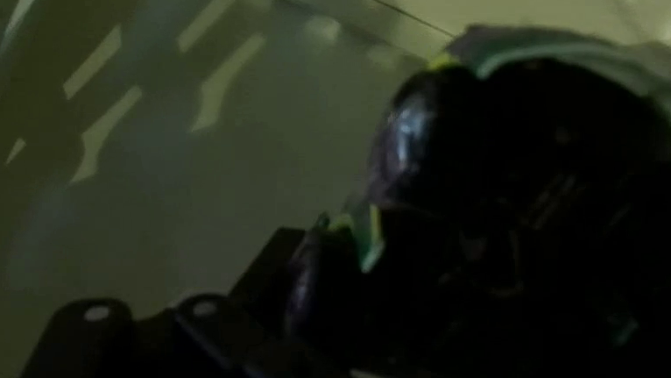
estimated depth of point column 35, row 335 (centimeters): 36
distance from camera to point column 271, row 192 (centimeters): 40
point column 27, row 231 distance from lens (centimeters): 37
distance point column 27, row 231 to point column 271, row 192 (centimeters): 15
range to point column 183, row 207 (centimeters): 39
